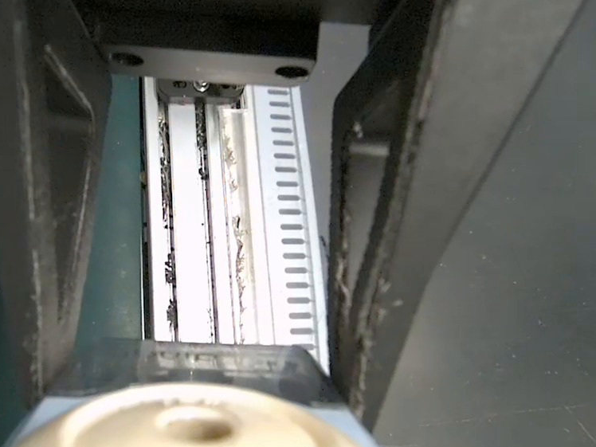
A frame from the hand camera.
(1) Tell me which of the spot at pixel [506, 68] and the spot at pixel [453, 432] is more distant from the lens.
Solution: the spot at pixel [453, 432]
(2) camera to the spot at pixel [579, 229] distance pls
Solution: about 50.2 cm
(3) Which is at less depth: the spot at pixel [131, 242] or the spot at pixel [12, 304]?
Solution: the spot at pixel [12, 304]
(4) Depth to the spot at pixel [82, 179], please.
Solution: about 11.5 cm
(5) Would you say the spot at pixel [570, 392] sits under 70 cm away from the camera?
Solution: yes
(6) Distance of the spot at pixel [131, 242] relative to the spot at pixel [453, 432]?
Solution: about 27.0 cm
